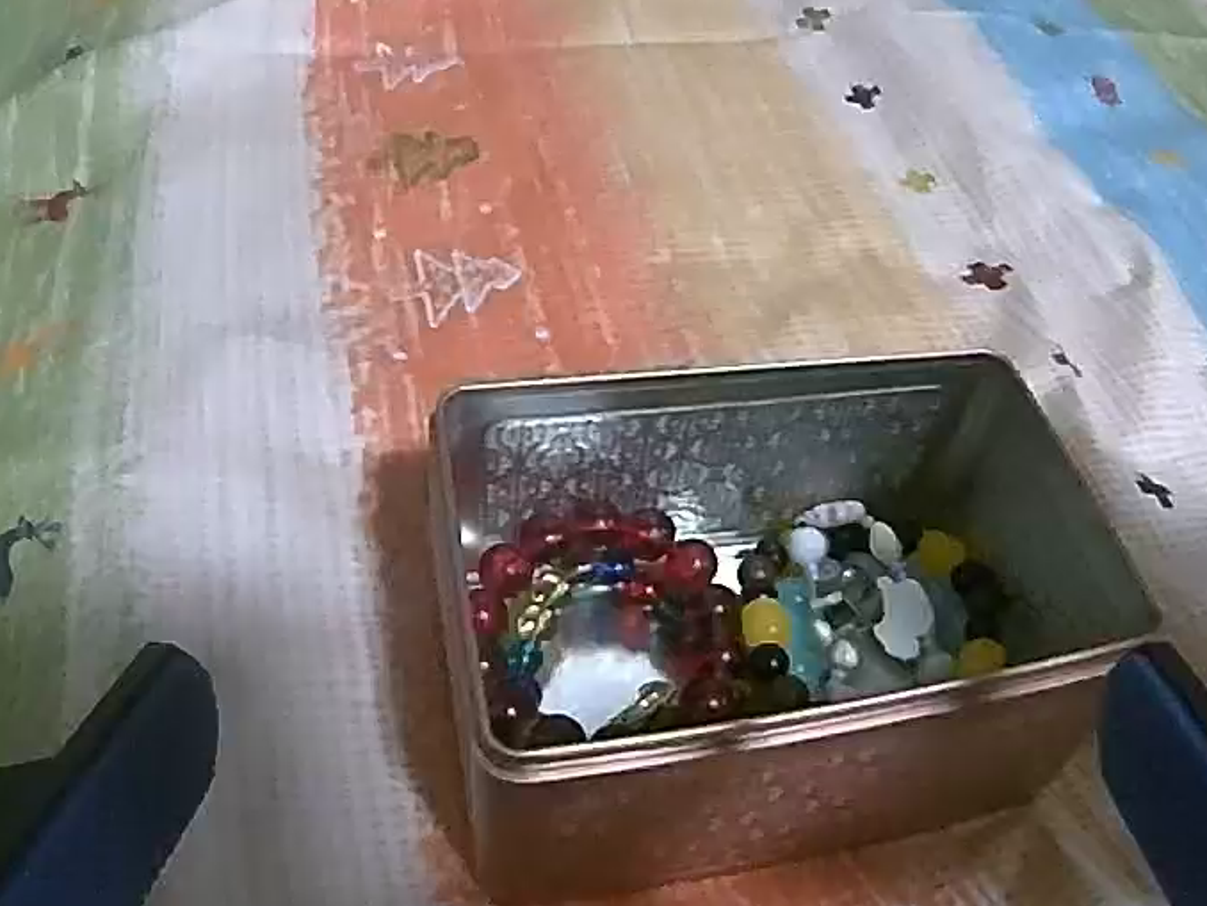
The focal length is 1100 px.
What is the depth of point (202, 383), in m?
0.303
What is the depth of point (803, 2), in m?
0.511
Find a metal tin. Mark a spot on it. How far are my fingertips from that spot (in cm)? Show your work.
Where the fingertips would meet: pixel (652, 642), depth ≈ 13.1 cm
Metal tin: pixel (937, 438), depth ≈ 28.2 cm
Ahead = object depth − fingertip depth = 28.2 − 13.1 = 15.1 cm
Right of the fingertips ≈ 7.5 cm
Down from the fingertips ≈ -1.3 cm
Distance = √(ahead² + right² + down²) = √(15.1² + 7.5² + (-1.3)²) = 16.9 cm
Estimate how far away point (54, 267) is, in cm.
33.0
